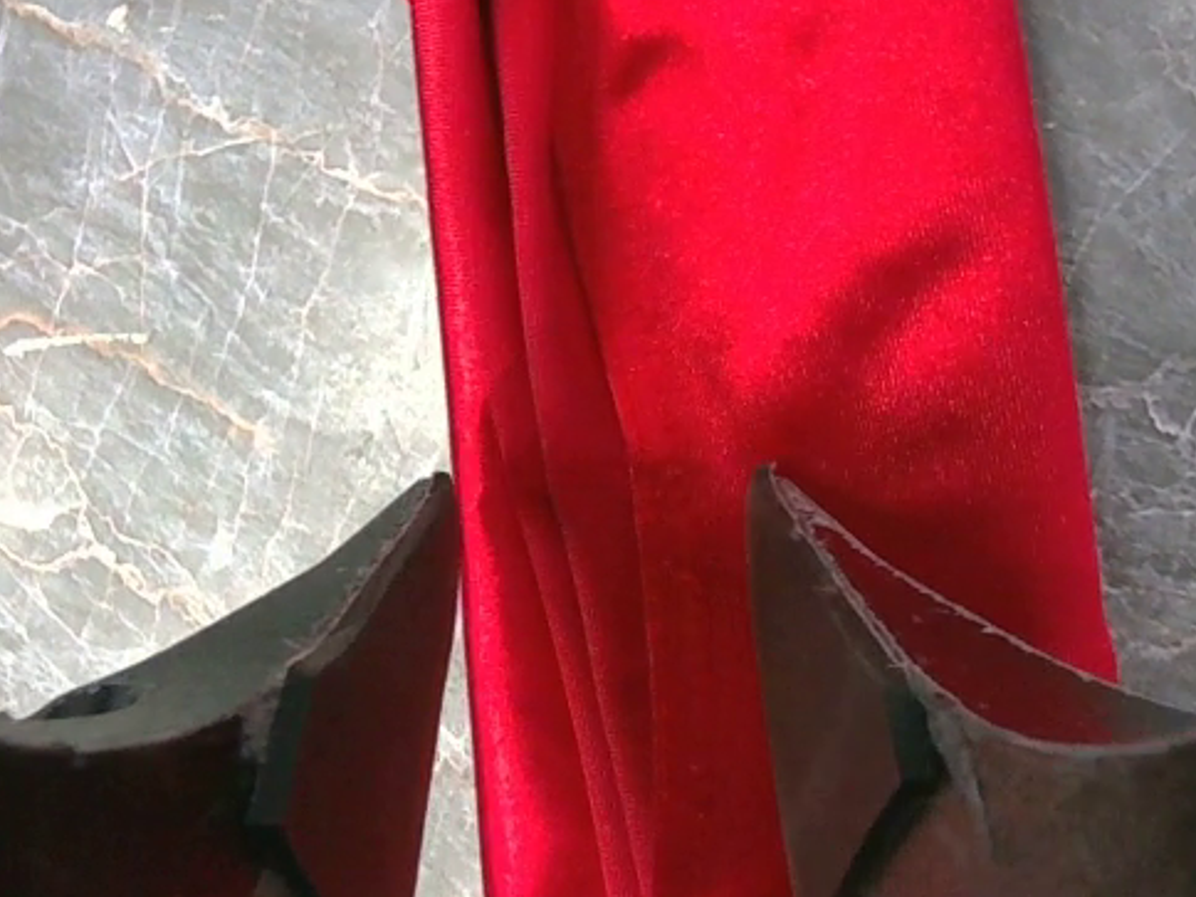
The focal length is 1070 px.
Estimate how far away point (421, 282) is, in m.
0.17
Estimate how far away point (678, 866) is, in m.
0.15
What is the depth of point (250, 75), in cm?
18.0
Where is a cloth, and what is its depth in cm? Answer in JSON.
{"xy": [752, 282], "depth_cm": 15.0}
